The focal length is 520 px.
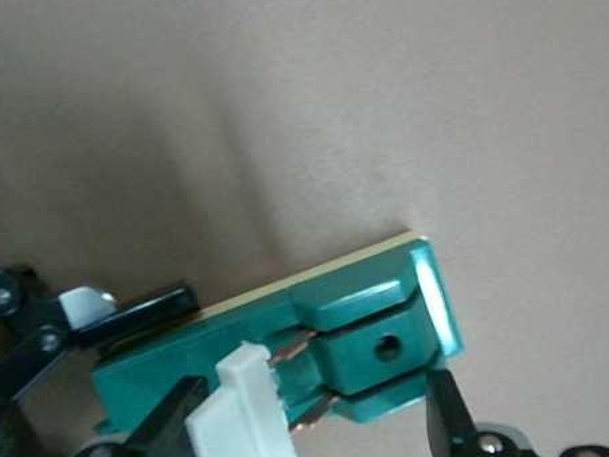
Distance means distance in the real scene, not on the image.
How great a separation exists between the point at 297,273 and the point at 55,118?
10.1 centimetres

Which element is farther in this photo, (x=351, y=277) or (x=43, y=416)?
(x=43, y=416)

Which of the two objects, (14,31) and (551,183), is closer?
(14,31)

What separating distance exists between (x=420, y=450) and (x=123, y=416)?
11.8 centimetres

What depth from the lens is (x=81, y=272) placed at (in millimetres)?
194

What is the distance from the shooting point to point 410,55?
0.638ft

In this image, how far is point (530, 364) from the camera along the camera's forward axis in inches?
8.41

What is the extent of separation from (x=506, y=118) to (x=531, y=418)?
12.8 centimetres

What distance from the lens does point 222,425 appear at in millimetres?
143

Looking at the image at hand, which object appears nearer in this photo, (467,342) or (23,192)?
(23,192)

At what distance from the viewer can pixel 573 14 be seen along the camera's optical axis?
19.8 cm

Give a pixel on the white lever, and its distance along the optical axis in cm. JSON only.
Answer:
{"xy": [246, 416], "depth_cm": 14.5}

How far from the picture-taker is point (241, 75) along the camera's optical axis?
0.625 ft

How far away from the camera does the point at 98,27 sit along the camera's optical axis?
7.28 inches

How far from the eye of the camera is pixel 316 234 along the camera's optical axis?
0.654 ft

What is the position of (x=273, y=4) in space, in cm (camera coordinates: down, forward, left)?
(-8.2, 18.9, 1.1)

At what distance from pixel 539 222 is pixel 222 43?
143mm

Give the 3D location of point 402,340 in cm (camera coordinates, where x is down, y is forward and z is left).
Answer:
(3.4, 15.9, -3.0)
